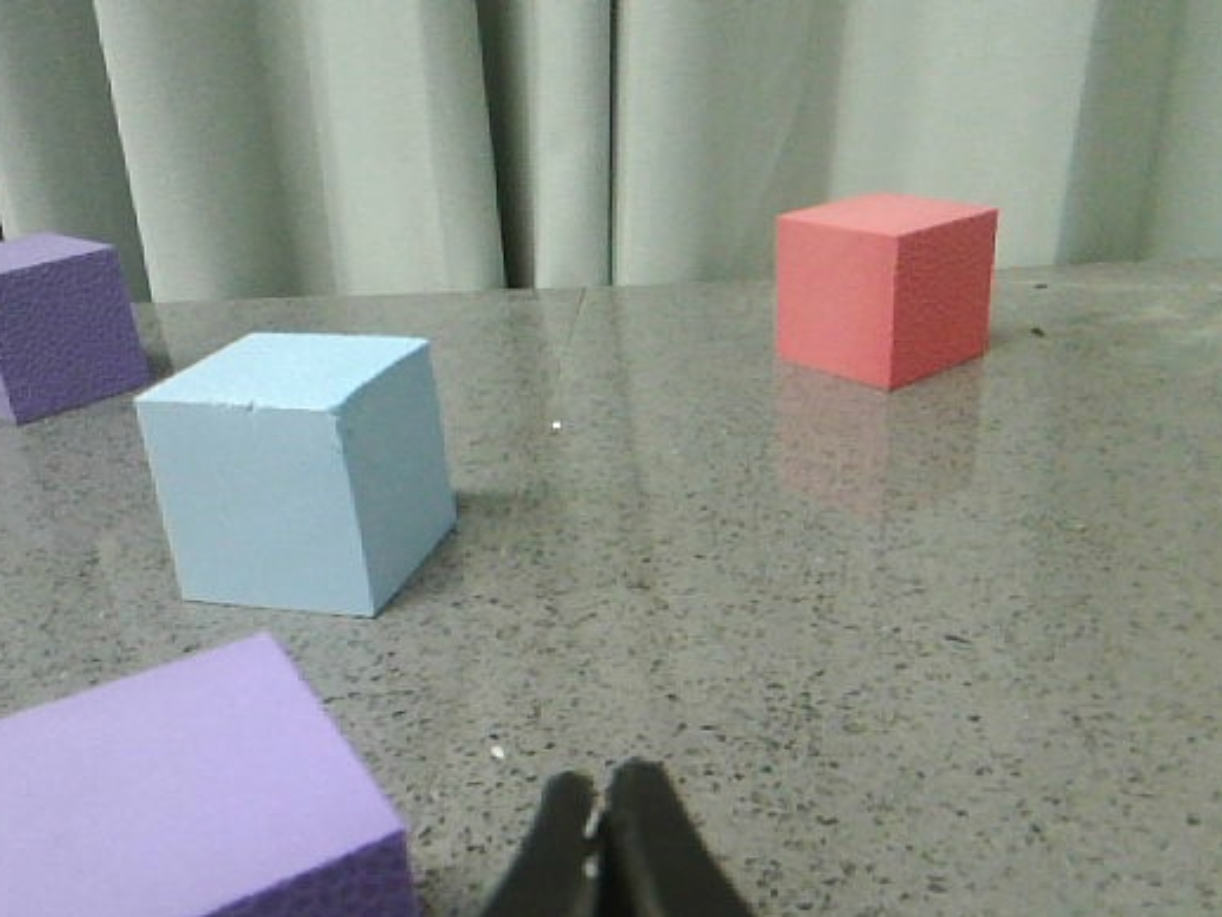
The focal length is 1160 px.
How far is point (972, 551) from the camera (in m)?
0.330
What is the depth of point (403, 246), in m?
0.626
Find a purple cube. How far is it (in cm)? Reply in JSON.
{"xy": [31, 320], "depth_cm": 46.5}
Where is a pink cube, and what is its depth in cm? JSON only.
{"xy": [882, 272], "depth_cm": 43.3}
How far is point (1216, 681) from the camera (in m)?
0.268
